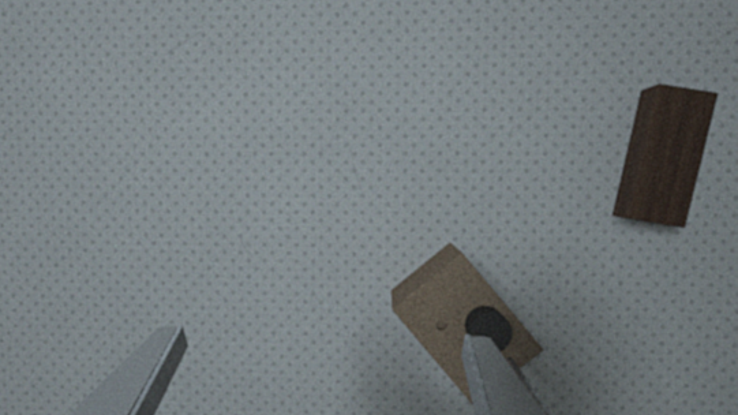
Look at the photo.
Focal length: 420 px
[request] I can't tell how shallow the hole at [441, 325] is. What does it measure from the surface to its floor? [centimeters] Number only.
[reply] 0.5
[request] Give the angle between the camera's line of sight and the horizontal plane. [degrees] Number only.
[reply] 86
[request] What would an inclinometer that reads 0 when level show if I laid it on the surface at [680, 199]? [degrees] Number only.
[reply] 0
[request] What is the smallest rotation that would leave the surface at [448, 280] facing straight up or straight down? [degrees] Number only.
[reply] 0
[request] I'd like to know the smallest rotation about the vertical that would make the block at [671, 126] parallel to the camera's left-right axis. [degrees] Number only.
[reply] 80
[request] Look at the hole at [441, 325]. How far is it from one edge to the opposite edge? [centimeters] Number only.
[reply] 0.7
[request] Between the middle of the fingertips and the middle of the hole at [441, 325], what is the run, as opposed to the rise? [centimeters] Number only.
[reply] 6.8
